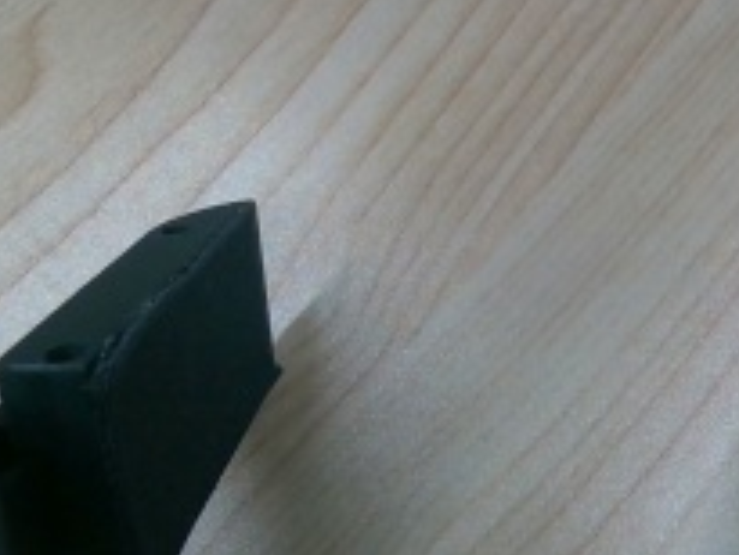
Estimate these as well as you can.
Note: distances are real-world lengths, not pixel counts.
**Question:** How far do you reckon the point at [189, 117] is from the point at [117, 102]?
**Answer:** 1.2 cm

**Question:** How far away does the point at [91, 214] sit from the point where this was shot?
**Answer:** 12.1 cm

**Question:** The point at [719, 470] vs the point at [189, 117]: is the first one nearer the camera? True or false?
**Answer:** True

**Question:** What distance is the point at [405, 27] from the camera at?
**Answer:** 12.6 cm

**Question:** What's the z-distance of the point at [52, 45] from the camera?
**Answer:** 13.5 cm

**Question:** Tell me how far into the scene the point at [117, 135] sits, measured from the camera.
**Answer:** 12.6 cm

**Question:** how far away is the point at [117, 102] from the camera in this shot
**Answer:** 12.8 cm

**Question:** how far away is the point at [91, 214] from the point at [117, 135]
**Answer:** 1.4 cm

